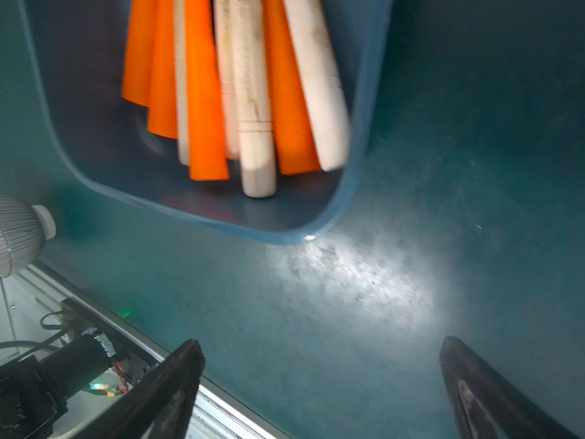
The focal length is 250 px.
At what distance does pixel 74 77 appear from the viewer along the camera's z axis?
0.647ft

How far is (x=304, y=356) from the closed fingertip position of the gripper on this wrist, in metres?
0.171

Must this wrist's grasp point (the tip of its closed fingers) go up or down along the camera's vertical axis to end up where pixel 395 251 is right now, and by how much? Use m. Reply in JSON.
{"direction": "up", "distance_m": 0.027}

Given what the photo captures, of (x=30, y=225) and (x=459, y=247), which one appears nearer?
(x=459, y=247)

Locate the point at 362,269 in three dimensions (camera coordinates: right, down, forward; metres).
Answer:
(0.059, 0.038, 0.198)

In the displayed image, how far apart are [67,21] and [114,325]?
352mm

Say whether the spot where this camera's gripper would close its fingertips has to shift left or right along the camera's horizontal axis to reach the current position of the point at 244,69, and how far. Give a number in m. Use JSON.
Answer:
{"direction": "left", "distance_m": 0.039}

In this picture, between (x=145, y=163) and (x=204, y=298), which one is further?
(x=204, y=298)

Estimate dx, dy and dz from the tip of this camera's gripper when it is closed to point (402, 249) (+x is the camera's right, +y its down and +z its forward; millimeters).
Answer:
(75, -29, 85)

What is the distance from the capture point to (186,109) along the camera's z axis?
197mm

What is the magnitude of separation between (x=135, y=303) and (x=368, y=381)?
1.031ft

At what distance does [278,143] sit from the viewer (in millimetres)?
179

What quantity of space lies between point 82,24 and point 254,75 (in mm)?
145

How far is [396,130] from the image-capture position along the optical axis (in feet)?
0.534

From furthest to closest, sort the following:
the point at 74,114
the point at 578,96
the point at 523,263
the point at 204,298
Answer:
the point at 204,298 > the point at 74,114 > the point at 523,263 > the point at 578,96

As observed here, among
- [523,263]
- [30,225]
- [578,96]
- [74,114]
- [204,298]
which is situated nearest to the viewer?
[578,96]

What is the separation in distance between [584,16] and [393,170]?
115 mm

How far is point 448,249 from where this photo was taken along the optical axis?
0.166 meters

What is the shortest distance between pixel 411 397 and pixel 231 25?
30.0 centimetres

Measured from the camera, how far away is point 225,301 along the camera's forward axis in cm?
27.6

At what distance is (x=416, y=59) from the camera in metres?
0.149

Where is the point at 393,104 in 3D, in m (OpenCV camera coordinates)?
(0.069, -0.072, 0.160)

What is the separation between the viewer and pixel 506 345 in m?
0.164

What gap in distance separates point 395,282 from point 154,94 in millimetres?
240

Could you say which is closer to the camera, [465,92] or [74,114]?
[465,92]

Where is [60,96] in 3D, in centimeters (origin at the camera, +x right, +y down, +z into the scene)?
(-16.9, -8.5, 19.4)

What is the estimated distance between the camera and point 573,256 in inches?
5.37
